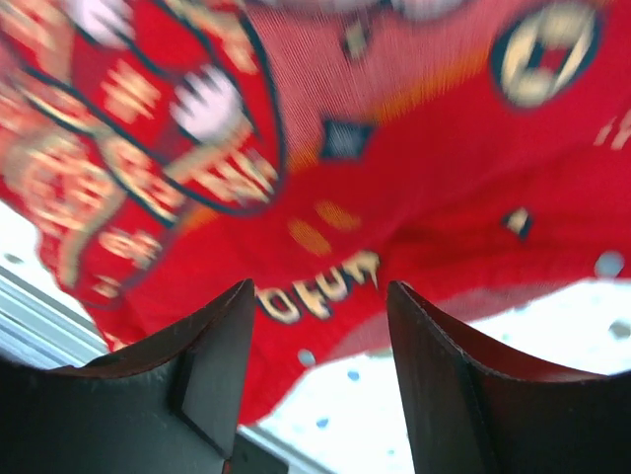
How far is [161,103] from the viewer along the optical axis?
15.6cm

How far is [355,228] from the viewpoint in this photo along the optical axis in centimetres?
18.1

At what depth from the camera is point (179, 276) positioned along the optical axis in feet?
0.67

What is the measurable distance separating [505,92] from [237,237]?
12.7 cm

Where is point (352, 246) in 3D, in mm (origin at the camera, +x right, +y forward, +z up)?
(14, 192, -2)

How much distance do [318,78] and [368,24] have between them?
24mm

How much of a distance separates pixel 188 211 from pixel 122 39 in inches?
2.87

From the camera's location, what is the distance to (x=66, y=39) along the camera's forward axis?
6.03 inches

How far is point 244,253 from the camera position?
19.0 cm

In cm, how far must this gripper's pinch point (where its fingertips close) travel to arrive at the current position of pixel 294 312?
15.1

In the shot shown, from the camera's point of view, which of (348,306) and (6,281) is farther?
(6,281)

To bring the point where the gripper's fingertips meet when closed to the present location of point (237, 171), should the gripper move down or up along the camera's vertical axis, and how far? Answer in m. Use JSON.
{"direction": "up", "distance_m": 0.048}

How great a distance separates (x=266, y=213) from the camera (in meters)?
0.17

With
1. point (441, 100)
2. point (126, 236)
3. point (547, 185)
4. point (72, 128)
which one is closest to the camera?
point (441, 100)

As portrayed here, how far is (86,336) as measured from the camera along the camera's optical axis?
35.6 cm

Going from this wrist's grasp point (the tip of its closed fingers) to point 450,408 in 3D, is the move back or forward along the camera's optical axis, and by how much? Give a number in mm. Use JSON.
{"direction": "back", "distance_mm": 73}

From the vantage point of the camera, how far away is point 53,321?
35.3cm

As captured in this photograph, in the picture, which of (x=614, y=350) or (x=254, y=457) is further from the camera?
(x=254, y=457)

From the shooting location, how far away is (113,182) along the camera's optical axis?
17.8cm

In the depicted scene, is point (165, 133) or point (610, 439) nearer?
point (610, 439)

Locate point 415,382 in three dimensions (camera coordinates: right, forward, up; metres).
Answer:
(0.025, 0.104, -0.037)

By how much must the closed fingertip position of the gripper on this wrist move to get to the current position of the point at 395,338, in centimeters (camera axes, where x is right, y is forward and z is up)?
(2.6, -1.9, -1.4)

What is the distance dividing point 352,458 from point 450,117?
0.36 m

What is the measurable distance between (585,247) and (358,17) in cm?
19.6

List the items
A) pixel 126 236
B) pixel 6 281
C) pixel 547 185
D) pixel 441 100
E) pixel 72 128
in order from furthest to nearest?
pixel 6 281 > pixel 547 185 > pixel 126 236 > pixel 72 128 > pixel 441 100

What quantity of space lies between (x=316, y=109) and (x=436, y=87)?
4.4 centimetres

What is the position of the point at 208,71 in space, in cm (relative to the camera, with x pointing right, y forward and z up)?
(-4.4, 14.7, 6.5)
